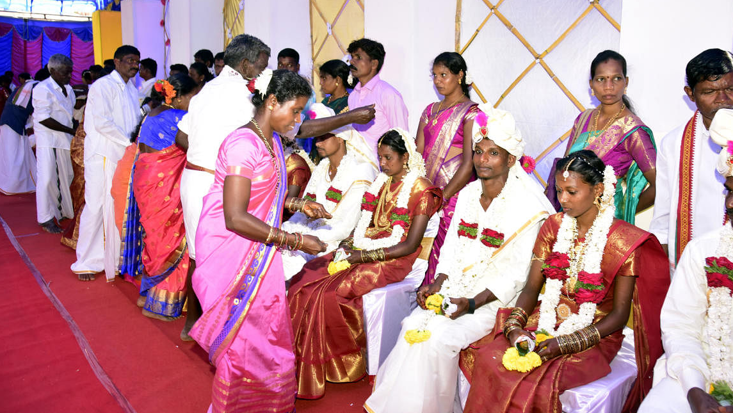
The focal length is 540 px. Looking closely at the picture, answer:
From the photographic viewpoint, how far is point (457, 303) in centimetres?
289

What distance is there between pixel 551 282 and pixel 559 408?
0.63m

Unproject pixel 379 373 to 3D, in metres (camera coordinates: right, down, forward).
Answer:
(0.08, 0.93, 3.02)

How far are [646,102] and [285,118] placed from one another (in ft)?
7.81

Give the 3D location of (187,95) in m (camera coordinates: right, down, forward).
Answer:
(-1.55, -0.96, 4.71)

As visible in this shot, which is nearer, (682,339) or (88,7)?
(682,339)

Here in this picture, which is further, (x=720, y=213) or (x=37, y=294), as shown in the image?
(x=37, y=294)

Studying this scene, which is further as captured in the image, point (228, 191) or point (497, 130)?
point (497, 130)

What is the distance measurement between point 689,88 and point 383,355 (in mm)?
2355

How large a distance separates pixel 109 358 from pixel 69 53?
20520 mm

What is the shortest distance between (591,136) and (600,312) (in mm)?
1292

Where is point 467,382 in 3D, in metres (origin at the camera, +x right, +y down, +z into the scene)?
(0.53, 0.94, 2.88)

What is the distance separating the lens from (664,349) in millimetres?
2341

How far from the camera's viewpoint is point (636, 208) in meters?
3.40

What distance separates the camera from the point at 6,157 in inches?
394

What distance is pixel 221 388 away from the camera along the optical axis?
2.64m

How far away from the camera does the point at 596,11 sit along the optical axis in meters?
4.32

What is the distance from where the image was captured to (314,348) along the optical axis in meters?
3.41

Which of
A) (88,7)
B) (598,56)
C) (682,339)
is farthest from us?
(88,7)

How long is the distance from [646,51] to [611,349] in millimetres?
1989

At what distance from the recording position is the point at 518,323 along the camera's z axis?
2626mm

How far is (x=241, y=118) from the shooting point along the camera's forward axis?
3652 mm

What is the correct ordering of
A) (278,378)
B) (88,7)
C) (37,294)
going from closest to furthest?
(278,378), (37,294), (88,7)
